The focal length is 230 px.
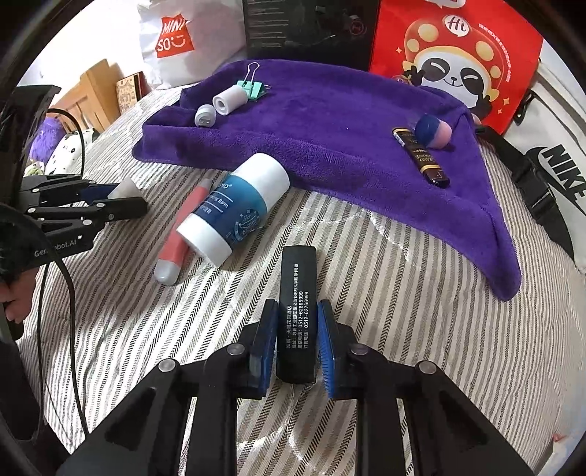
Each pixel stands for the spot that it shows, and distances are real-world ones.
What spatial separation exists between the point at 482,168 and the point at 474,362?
16.1 cm

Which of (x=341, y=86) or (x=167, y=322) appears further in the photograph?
(x=341, y=86)

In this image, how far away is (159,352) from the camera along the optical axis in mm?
112

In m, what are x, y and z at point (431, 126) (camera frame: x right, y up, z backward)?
(0.132, 0.120, -0.169)

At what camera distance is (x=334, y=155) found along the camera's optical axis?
13.3 cm

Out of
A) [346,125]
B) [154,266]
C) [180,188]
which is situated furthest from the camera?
[346,125]

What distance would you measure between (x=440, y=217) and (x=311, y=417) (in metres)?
0.149

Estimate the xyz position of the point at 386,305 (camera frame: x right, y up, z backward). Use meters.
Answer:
(0.054, -0.035, -0.127)

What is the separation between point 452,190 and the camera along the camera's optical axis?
16.4cm

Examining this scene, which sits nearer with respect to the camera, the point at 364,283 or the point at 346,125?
the point at 364,283

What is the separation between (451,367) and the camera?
0.105m

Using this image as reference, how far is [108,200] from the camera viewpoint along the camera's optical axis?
0.410 ft

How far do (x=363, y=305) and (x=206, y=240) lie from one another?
9.8 centimetres

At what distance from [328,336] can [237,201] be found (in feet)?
0.285

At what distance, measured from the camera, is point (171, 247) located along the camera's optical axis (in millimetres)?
134

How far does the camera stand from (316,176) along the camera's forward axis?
0.484 ft

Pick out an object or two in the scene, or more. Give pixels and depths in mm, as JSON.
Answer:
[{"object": "dark brown tube", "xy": [421, 157], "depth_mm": 170}, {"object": "flat black bar", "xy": [297, 286], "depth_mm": 123}, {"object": "purple towel", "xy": [329, 121], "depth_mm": 207}, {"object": "pink tube", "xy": [174, 247], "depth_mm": 134}]

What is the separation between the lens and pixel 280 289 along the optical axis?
123 mm
